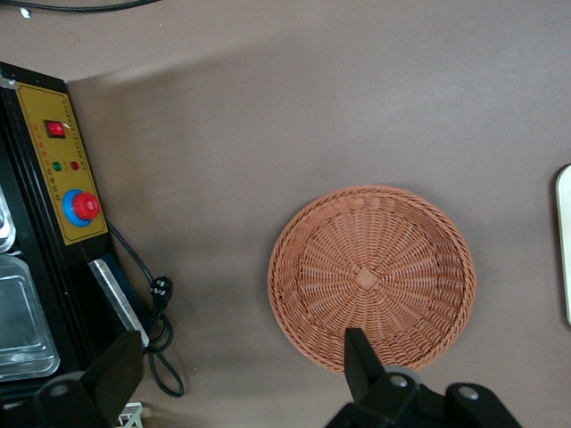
Please compute the straight-line distance between the spot at x=341, y=333 and the basket @ x=371, y=278. Report lengths in centimeters. -> 10.3 cm.
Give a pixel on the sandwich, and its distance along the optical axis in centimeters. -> Not in the image.
Can you measure the spot at x=21, y=292 to the spot at x=159, y=282? Report lengths in centimeters. -> 19.5 cm.
